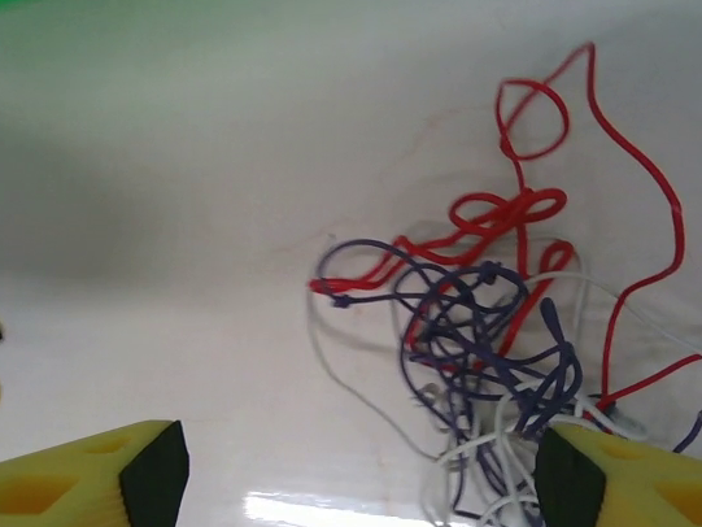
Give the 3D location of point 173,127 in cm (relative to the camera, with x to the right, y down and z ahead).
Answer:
(-8.0, -6.1, 23.0)

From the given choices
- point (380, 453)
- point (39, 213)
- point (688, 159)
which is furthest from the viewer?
point (39, 213)

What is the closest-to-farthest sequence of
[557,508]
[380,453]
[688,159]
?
[557,508] < [688,159] < [380,453]

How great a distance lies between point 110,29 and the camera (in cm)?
24.6

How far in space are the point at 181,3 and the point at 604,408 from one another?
240mm

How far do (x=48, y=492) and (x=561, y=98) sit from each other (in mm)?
178

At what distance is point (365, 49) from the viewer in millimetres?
200

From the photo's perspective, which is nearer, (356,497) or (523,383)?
(523,383)

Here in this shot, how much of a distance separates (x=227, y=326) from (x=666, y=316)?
162 mm

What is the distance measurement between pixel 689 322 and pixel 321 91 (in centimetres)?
15.5

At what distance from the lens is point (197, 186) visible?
22.4 cm

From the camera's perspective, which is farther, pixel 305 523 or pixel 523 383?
pixel 305 523

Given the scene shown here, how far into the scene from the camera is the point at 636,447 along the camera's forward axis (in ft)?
0.26

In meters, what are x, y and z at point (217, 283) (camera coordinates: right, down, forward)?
(-0.057, 0.009, 0.218)

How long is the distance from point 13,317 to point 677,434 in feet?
0.97

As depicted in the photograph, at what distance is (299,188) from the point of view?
0.678ft

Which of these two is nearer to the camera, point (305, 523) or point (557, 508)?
point (557, 508)

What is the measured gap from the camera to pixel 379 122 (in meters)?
0.20

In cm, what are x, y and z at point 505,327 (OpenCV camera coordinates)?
(5.3, 2.2, 17.6)

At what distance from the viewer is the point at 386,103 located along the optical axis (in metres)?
0.20

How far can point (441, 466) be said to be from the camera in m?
0.18

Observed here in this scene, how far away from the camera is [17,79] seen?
0.27 m
